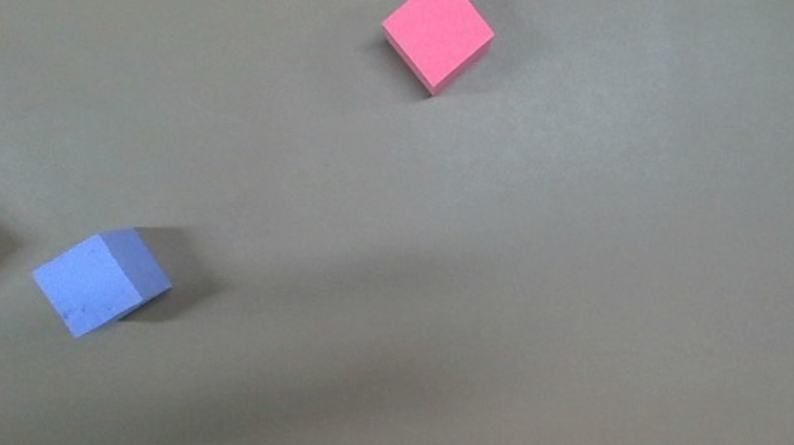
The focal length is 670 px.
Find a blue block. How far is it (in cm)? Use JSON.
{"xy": [106, 276], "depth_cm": 50.0}
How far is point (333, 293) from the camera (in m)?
0.572
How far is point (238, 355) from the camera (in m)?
0.576
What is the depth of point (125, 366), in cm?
57.3
